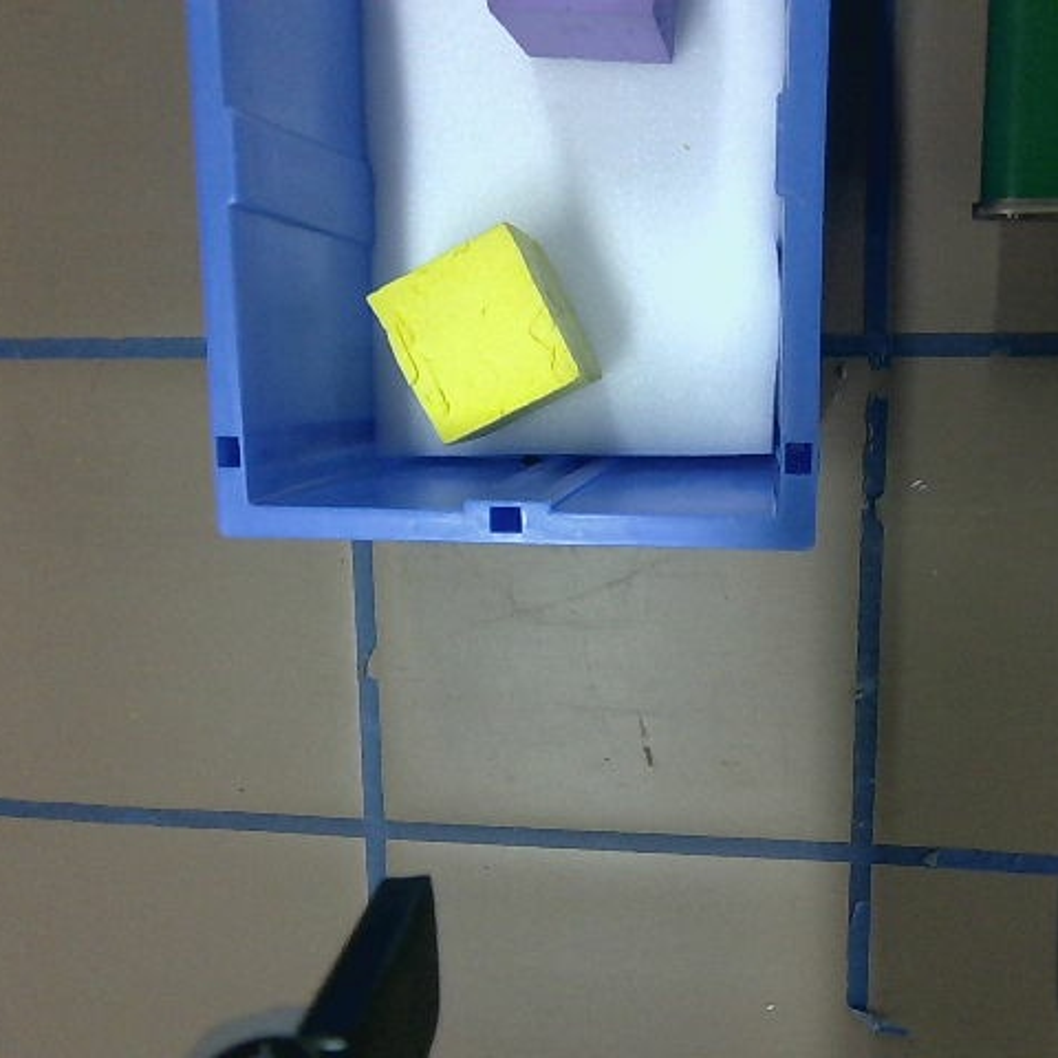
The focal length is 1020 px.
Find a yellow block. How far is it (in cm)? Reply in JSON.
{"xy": [481, 325], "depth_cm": 36.7}
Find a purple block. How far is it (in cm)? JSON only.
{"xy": [622, 34], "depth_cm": 37.7}
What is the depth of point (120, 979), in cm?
53.7
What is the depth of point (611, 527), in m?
0.325
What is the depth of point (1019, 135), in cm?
35.7
